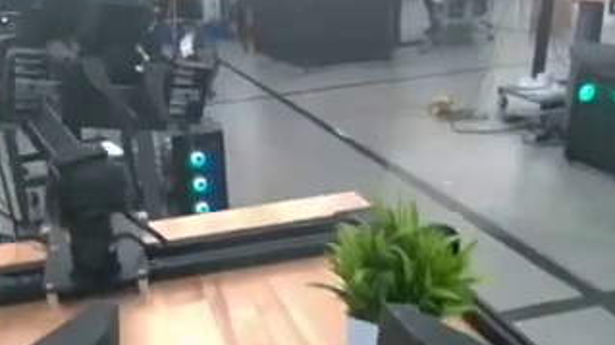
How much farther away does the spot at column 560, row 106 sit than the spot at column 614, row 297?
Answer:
roughly 1.90 m
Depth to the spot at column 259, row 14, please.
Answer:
roughly 5.03 m
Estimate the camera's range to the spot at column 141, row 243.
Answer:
roughly 0.77 m
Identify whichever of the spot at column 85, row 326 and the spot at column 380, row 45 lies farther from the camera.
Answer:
the spot at column 380, row 45
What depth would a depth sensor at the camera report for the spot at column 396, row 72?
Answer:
roughly 5.16 m
